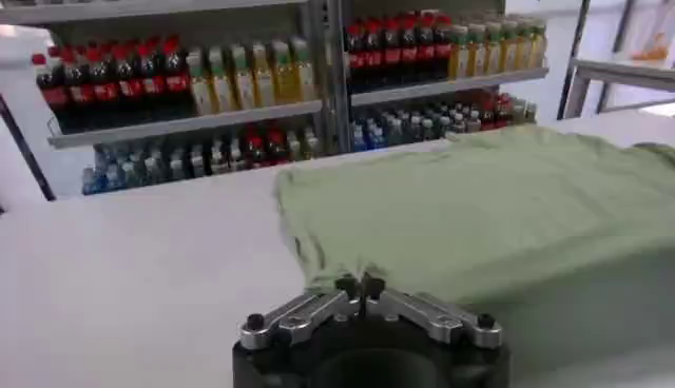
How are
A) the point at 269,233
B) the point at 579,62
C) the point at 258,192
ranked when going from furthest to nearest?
the point at 579,62 → the point at 258,192 → the point at 269,233

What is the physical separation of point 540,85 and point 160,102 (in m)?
2.190

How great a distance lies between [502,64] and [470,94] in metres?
0.190

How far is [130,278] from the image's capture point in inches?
14.24

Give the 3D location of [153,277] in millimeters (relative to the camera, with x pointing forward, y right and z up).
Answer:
(361, -193, -83)

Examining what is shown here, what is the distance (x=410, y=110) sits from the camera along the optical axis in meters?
1.571

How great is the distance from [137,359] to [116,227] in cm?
23.9

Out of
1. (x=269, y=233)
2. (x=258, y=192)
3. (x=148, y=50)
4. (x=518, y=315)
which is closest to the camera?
(x=518, y=315)

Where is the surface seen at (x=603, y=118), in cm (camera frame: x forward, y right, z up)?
(70.6, 54.3, 16.4)

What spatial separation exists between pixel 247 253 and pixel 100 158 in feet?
4.043

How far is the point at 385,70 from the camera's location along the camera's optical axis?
130.6cm

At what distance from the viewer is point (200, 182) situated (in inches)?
21.78

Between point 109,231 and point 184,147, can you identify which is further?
point 184,147

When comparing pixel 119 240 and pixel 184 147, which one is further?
pixel 184 147

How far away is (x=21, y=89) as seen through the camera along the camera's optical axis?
144.1 centimetres

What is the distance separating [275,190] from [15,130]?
0.968 meters

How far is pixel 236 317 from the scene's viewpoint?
0.307m

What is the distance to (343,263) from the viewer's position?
33.4 cm

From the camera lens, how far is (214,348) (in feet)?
0.917

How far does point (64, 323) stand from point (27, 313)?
4.7 cm

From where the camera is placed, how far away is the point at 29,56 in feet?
4.544

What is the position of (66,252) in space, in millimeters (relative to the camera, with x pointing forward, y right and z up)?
(411, -323, -64)

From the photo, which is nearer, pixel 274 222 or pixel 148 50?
pixel 274 222
